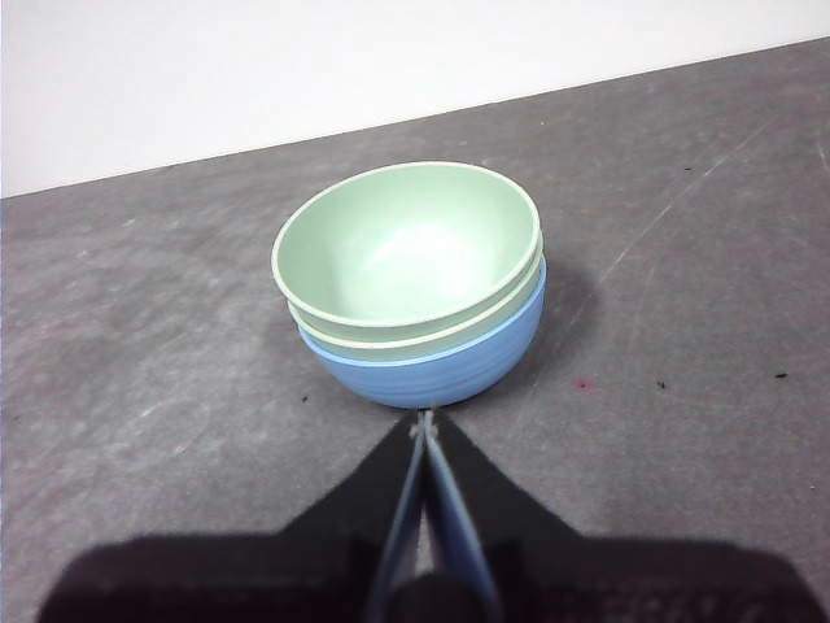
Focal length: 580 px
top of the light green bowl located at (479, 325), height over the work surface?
2.6 inches.
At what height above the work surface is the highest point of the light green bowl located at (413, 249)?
3.6 inches.
